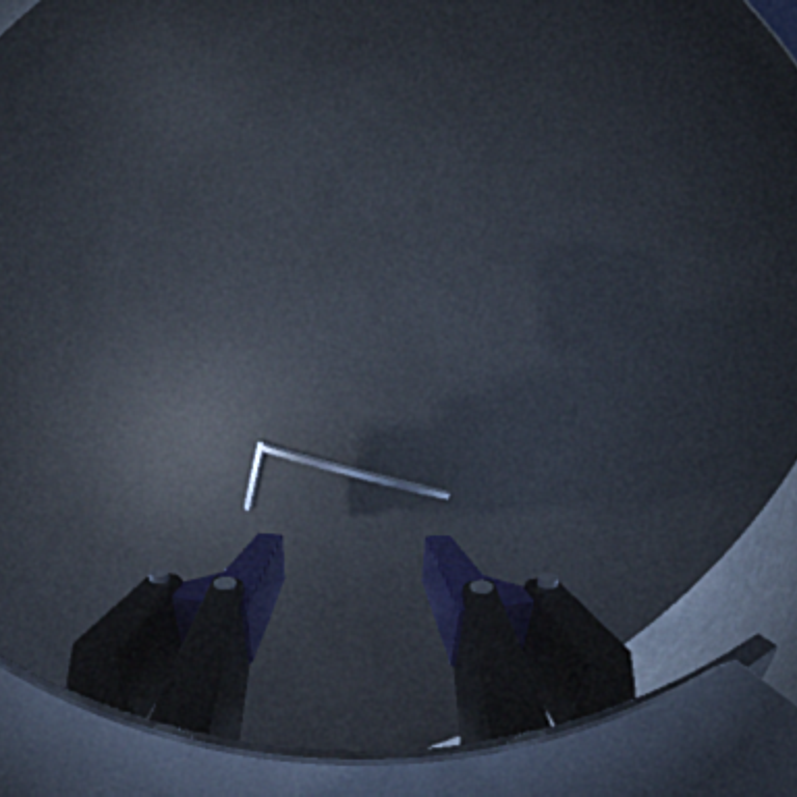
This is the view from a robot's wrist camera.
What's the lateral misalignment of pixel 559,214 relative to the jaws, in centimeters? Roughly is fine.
In the left-right direction, pixel 559,214 is displaced from the claw by 9 cm right.

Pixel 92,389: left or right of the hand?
To bring the tool in line with pixel 92,389, nudge it left.

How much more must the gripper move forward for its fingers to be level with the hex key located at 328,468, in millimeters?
The along-axis distance from the fingertips to the hex key located at 328,468 works out to 40 mm.

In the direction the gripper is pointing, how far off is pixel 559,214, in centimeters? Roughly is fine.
The forward offset of pixel 559,214 from the gripper's fingertips along the approach axis is 4 cm.

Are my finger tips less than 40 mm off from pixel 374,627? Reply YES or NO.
NO

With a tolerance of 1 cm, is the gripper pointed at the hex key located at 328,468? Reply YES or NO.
NO

